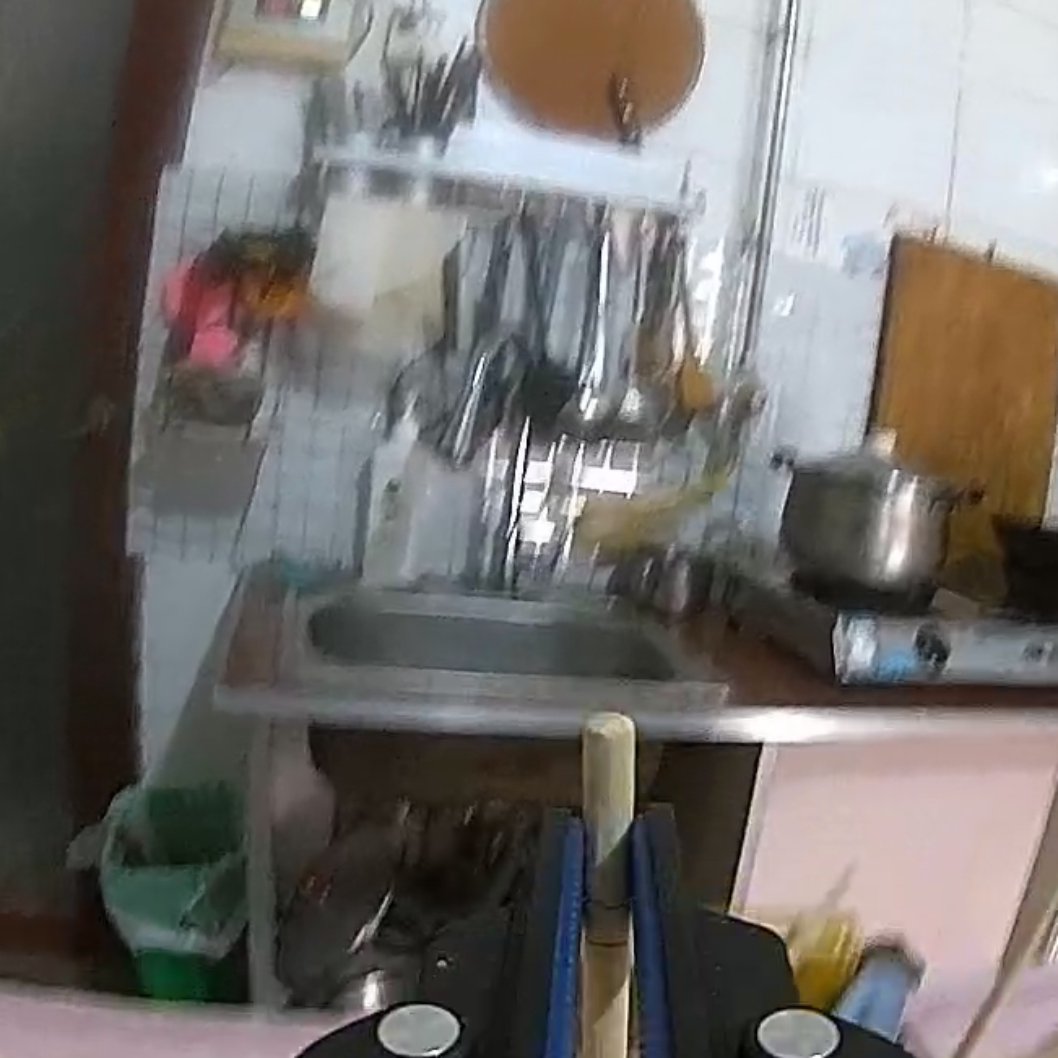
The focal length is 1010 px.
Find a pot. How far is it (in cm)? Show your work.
Pixel: (862, 515)
Edge pixels: (782, 520), (954, 510)
Size in pixels = √((954 - 782)² + (520 - 510)²) = 172 px
Physical size ≈ 24.4 cm
Distance from the camera = focal length × physical size / size in pixels = 1010 × 24.4 / 172 = 143.3 cm
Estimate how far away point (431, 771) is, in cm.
111.6
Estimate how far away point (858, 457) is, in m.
1.354
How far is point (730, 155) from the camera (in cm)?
155.0
